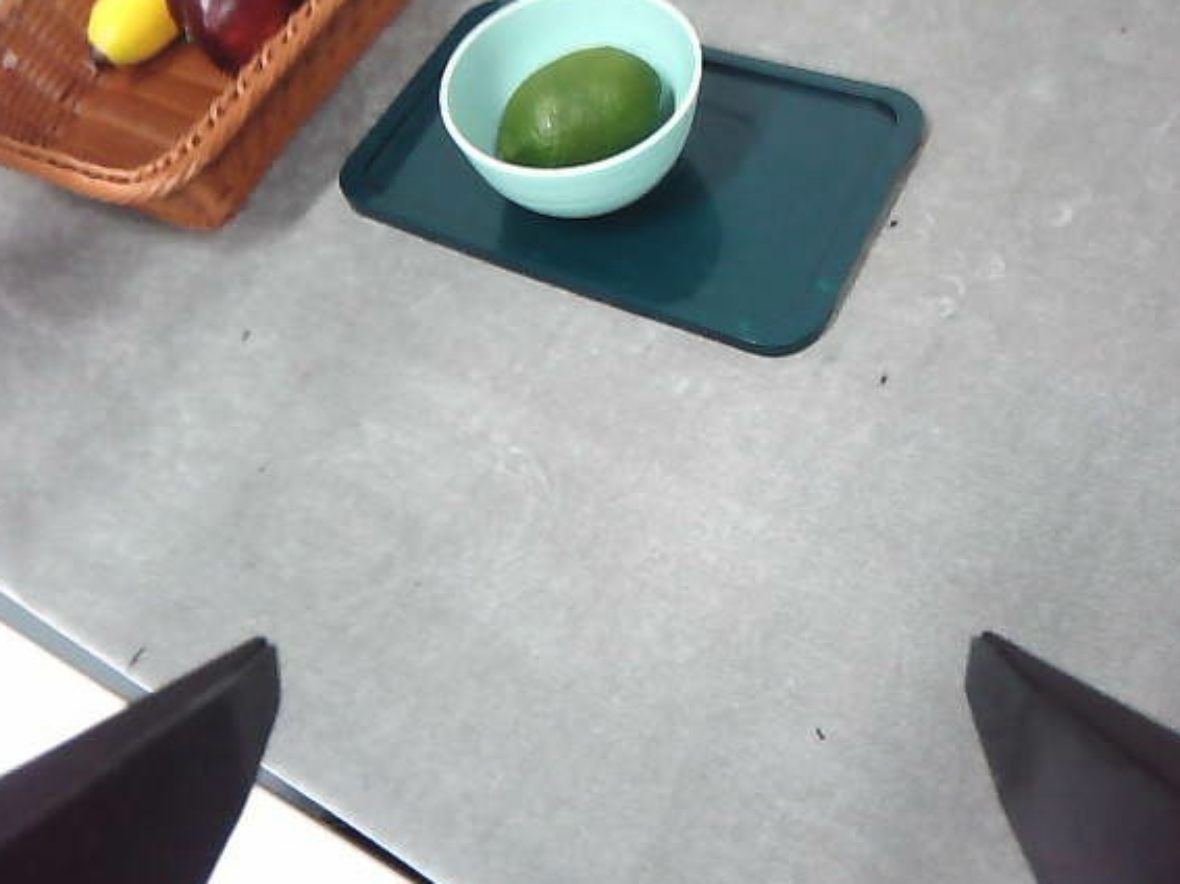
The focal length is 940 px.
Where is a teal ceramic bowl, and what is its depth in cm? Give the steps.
Position in the image: (548, 26)
Edge pixels: (444, 74), (692, 119)
Span in the image = √((692 − 444)² + (119 − 74)²) = 252 px
True span ≈ 11.7 cm
Depth = focal length × true span ÷ span in the image = 940 × 11.7 ÷ 252 = 43.6 cm
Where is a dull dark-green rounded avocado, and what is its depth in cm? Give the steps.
Position in the image: (585, 109)
Edge pixels: (500, 127), (663, 86)
Span in the image = √((663 − 500)² + (127 − 86)²) = 168 px
True span ≈ 7.9 cm
Depth = focal length × true span ÷ span in the image = 940 × 7.9 ÷ 168 = 44.2 cm
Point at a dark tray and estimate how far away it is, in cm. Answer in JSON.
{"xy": [741, 250], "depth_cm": 44.0}
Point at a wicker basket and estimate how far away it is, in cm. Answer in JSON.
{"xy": [159, 121], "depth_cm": 52.7}
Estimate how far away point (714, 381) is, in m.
0.412
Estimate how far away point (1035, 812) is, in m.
0.105
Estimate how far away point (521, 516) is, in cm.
39.2
